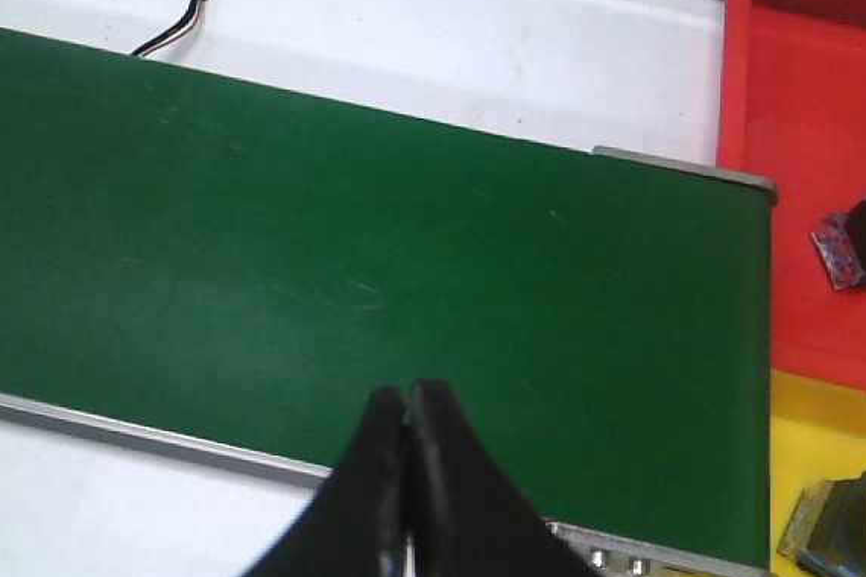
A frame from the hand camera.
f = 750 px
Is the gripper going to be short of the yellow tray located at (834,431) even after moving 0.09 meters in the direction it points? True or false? true
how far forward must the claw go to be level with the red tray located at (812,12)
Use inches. 14.2 inches
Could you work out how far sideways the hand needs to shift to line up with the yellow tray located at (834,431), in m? right: 0.187 meters
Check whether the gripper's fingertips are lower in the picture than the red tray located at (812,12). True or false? true
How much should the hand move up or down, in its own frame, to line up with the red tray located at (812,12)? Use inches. up: 1.6 inches
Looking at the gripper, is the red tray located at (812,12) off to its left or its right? right
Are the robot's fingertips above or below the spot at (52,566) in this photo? above
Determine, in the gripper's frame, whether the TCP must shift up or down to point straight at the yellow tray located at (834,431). down
